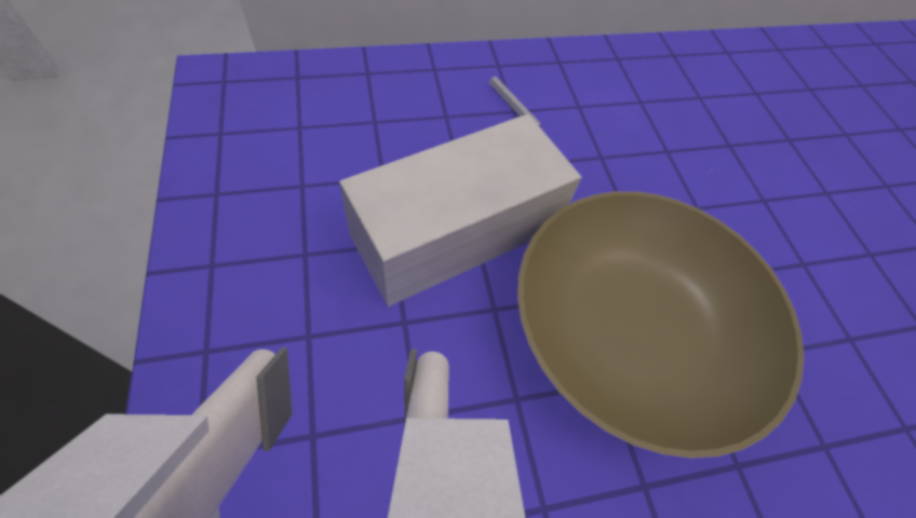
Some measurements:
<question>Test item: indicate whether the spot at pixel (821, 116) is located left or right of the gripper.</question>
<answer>right</answer>
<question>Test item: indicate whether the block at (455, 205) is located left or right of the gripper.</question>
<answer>right</answer>
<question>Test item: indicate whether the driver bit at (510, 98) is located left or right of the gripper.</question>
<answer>right</answer>
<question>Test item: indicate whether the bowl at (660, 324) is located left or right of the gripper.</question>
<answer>right</answer>
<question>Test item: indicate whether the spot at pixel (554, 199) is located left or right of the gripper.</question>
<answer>right</answer>
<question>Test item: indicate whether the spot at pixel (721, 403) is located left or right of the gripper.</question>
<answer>right</answer>
